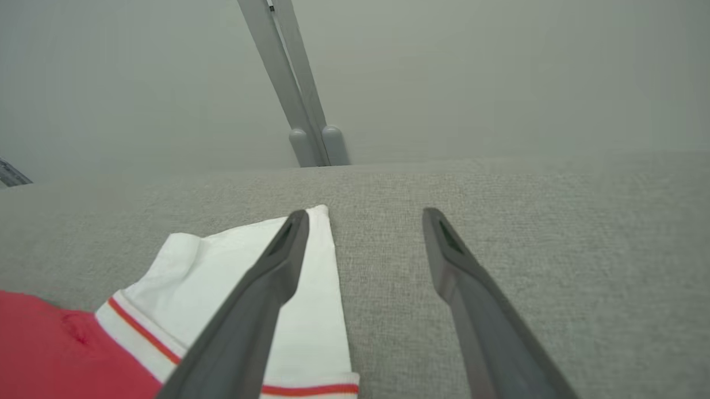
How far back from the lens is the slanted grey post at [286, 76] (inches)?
19.0
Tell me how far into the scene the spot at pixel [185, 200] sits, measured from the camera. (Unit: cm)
27.1
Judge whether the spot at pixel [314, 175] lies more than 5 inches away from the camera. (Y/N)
Y
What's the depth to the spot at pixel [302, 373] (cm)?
14.8
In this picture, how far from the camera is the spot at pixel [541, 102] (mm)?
455
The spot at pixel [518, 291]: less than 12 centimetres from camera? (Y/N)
N
